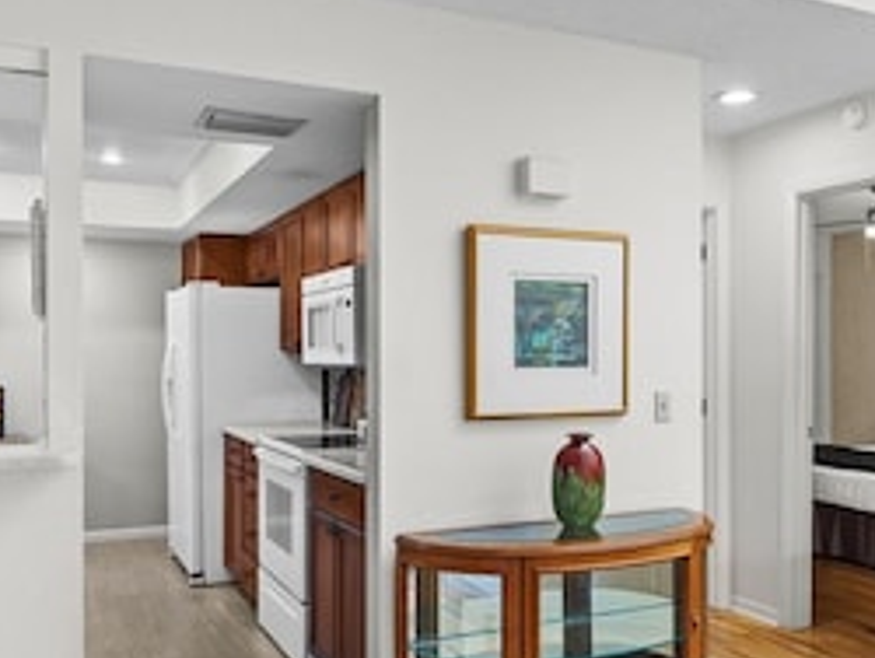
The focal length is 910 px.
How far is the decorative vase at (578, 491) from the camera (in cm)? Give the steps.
Edge pixels: (578, 432), (578, 537)
Real span ~ 32.8 cm
Span in pixels = 537 - 432 = 105 px
Depth = focal length * real span / span in pixels = 910 * 32.8 / 105 = 284.3 cm
